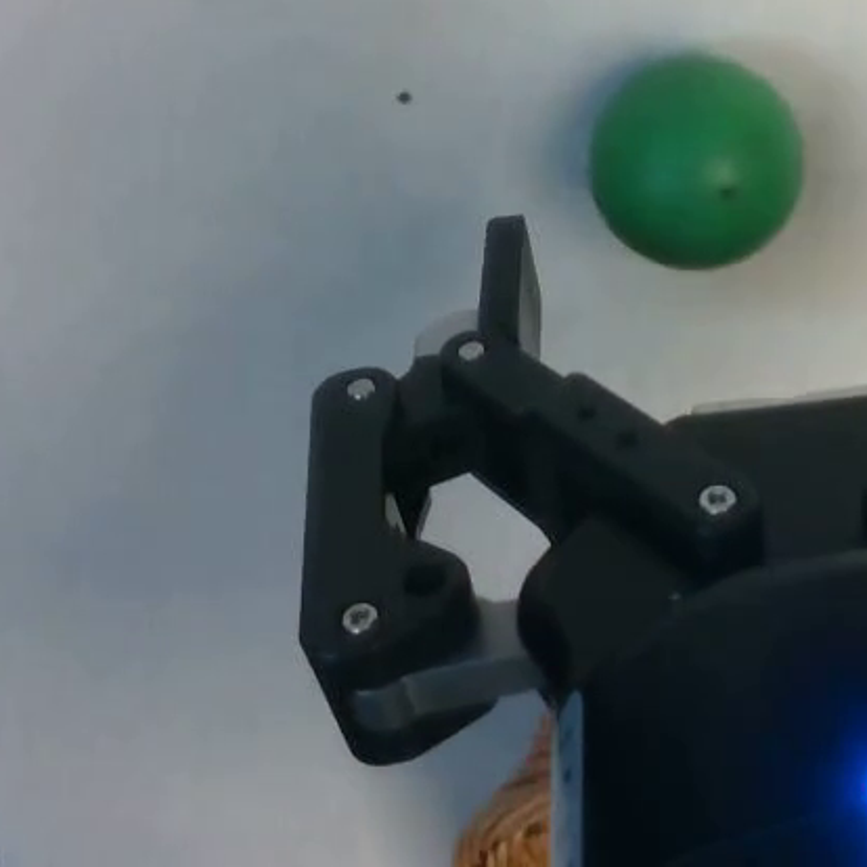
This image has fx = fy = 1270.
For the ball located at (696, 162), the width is 4.2 centimetres.
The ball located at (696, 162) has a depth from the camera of 24.1 centimetres.
